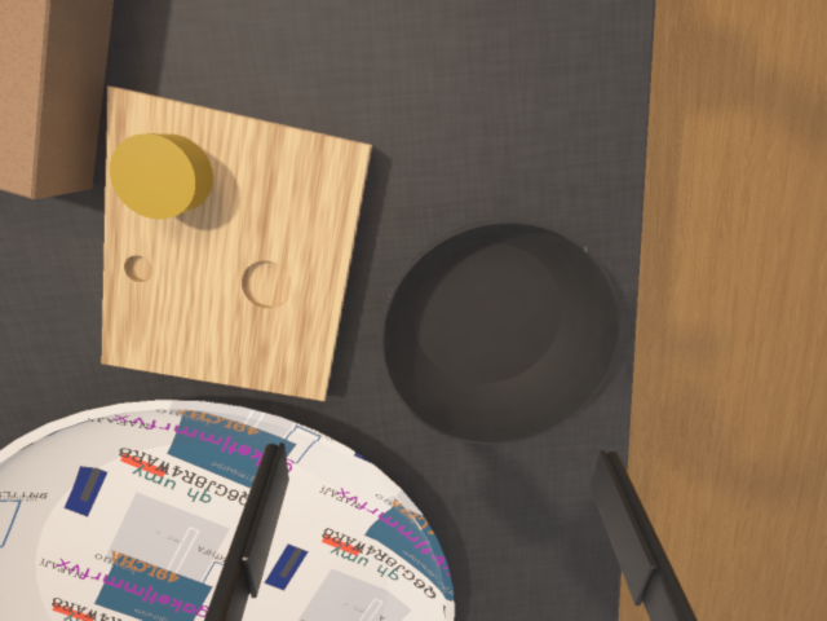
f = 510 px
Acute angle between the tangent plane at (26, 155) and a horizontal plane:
0 deg
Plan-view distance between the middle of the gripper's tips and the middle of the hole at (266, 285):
6.7 cm
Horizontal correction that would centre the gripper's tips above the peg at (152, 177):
11.5 cm
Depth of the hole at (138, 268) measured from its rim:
0.4 cm
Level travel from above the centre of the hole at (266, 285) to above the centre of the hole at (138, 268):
5.1 cm
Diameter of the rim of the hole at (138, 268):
1.1 cm
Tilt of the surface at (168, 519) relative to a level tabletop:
0 deg
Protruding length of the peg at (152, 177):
1.9 cm
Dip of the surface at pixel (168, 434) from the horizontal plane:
26 deg
